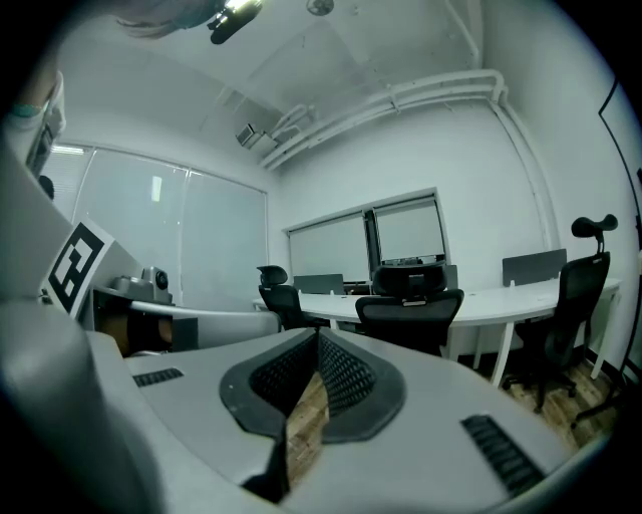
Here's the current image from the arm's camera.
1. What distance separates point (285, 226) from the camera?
I'd say 233.1 centimetres.
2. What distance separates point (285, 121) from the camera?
I'd say 171.0 centimetres.
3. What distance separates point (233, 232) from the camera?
I'd say 177.7 centimetres.
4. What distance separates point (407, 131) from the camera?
I'd say 129.9 centimetres.
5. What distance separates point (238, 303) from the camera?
I'd say 169.3 centimetres.
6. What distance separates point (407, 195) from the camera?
I'd say 138.9 centimetres.
